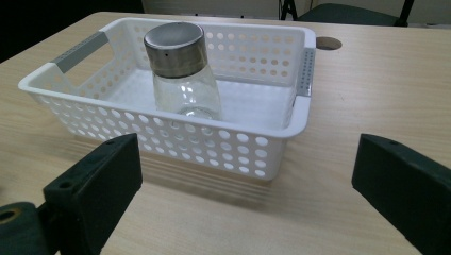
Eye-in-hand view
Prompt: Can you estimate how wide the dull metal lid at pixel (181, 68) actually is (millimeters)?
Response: 46 mm wide.

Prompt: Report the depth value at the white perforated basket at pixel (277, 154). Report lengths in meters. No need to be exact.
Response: Roughly 0.17 m from the viewpoint.

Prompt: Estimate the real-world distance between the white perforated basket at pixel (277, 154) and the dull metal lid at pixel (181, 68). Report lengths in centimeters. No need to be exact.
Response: Just about 10 cm.

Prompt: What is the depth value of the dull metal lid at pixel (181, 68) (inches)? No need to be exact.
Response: It's about 7 in away.

